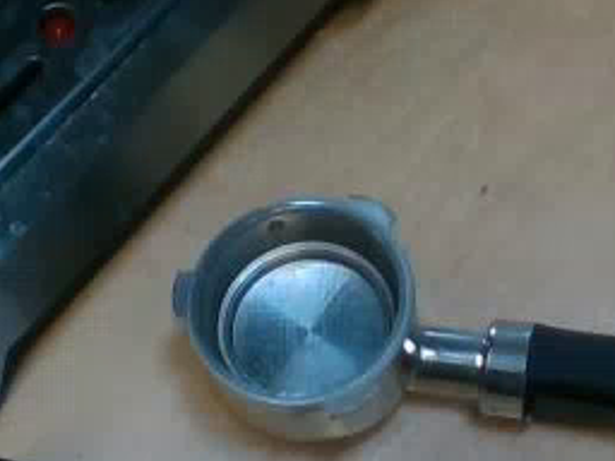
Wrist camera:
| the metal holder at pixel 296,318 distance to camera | 15.5 inches |
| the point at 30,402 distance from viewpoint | 15.9 inches |
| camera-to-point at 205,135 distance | 17.6 inches |
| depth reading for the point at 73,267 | 15.6 inches |
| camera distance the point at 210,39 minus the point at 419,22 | -2.5 inches |
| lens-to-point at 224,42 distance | 16.1 inches |
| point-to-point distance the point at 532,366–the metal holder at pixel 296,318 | 2.5 inches |
